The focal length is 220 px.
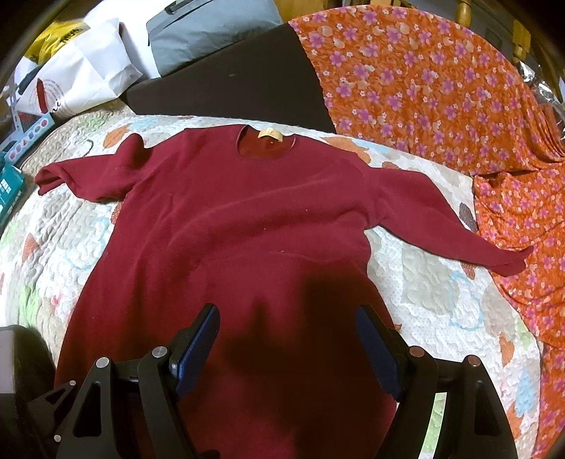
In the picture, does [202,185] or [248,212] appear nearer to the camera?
[248,212]

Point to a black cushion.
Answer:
[230, 88]

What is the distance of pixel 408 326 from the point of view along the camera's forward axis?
0.665 feet

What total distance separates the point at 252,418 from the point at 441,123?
1.944 feet

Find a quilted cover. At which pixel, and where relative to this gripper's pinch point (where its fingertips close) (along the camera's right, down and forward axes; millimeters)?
[434, 293], offset (191, 22, 99)

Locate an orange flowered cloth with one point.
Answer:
(441, 88)

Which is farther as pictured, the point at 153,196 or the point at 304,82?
the point at 304,82

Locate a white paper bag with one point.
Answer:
(77, 77)

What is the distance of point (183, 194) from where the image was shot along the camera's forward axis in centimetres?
26.8

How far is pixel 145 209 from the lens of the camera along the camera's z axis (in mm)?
249

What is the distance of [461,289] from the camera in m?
0.233

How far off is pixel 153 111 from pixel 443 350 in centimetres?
79.2

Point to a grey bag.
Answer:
(208, 28)

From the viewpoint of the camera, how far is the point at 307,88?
0.368 m

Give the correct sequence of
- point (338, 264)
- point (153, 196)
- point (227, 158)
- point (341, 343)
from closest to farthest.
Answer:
point (341, 343) → point (338, 264) → point (153, 196) → point (227, 158)

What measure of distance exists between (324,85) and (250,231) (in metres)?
0.362

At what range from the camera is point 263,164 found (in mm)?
311

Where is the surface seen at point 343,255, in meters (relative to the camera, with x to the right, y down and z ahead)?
(0.063, 0.008, 0.228)

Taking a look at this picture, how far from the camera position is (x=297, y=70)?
33.9cm

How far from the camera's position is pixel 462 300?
0.224m

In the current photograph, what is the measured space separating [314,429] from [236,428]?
0.065m

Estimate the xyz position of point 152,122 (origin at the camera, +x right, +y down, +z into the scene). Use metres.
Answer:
(-0.320, -0.303, 0.395)
